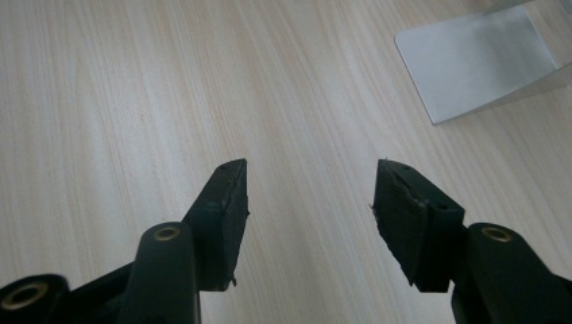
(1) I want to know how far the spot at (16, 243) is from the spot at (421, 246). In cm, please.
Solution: Roughly 22.7 centimeters in a straight line.
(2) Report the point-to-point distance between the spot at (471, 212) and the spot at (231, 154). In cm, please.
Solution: Looks like 18.0 centimeters.
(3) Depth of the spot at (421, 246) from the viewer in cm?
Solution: 7.2 centimeters from the camera.
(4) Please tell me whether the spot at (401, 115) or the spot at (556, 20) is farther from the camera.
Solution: Probably the spot at (556, 20).
